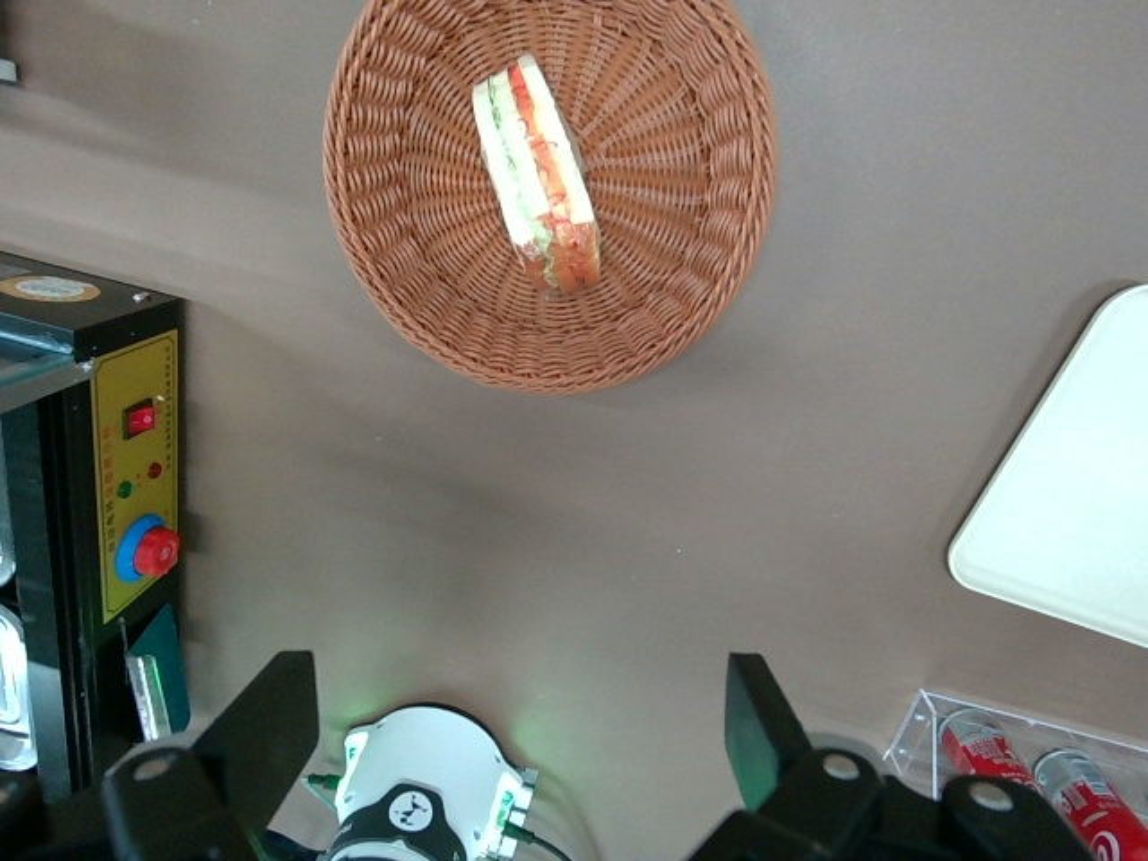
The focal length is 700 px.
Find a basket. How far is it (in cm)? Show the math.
Position in the image: (680, 269)
Opposite edges: (327, 196), (772, 196)
Size in pixels = 772 - 327 = 445 px
Real size ≈ 29.2 cm
Distance from the camera = focal length · real size / size in pixels = 700 · 29.2 / 445 = 45.9 cm
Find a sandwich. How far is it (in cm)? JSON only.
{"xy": [533, 173], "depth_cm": 39.9}
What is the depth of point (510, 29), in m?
0.458
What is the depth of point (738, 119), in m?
0.435
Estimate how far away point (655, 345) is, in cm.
48.9
